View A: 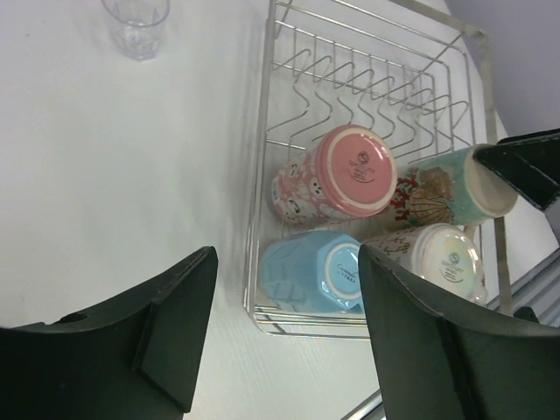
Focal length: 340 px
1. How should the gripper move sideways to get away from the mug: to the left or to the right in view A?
Left.
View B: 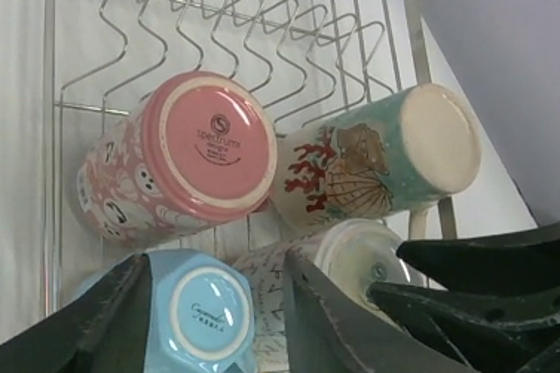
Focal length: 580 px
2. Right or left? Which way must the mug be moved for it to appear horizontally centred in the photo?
Left.
